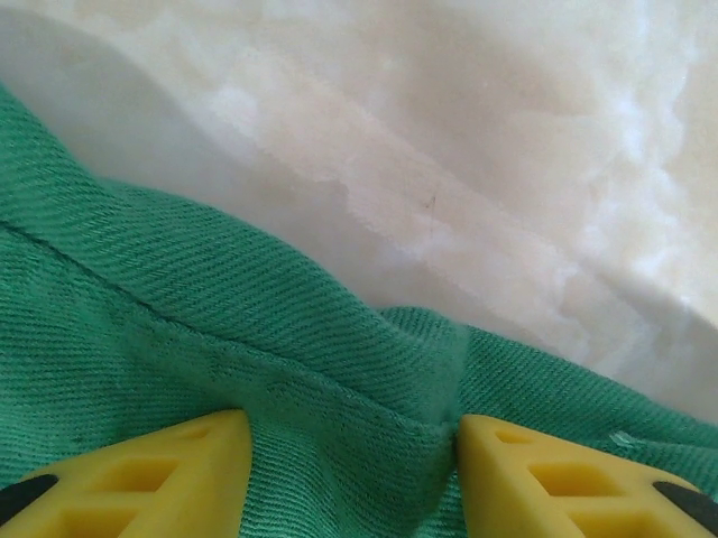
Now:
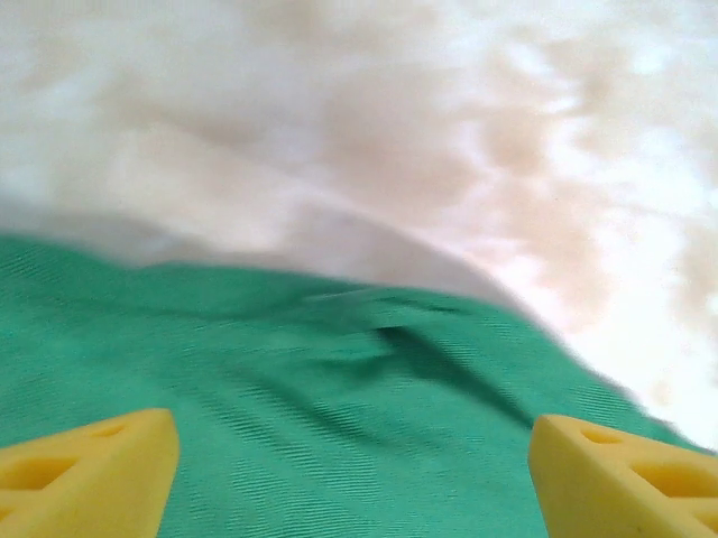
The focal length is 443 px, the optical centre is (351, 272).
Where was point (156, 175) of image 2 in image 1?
[419, 142]
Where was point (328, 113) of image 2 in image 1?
[694, 88]
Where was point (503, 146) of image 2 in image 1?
out of view
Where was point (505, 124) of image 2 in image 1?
out of view
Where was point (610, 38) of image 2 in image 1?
out of view
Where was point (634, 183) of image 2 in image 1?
out of view
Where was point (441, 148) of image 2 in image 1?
out of view
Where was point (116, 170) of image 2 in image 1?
[361, 123]
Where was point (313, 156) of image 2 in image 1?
[654, 156]
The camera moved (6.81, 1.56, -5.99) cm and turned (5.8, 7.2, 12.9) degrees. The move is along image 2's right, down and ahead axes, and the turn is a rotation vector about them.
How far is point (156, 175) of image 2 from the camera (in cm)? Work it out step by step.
Same point in image 1: (419, 142)
Lens distortion: small
Without the rotation = (419, 142) rotated by (-5.8, -7.2, -12.9) degrees = (338, 185)
Shift in x = 338 − 156 = 182 px
Pixels from centre = 338 − 351 = -13 px
Depth = (focal length × move right − pixels from centre × move ahead) ÷ shift = (443 × 6.81 − (-13) × (-5.99)) ÷ 182 = (3016.83 − 77.87) ÷ 182 = 2938.96 ÷ 182 = 16.1 cm
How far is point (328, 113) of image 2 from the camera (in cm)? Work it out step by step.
Same point in image 1: (694, 88)
Lens distortion: small
Without the rotation = (694, 88) rotated by (-5.8, -7.2, -12.9) degrees = (564, 93)
Shift in x = 564 − 328 = 236 px
Pixels from centre = 564 − 351 = 213 px
Depth = (focal length × move right − pixels from centre × move ahead) ÷ shift = (443 × 6.81 − 213 × (-5.99)) ÷ 236 = (3016.83 − (-1275.87)) ÷ 236 = 4292.7 ÷ 236 = 18.2 cm
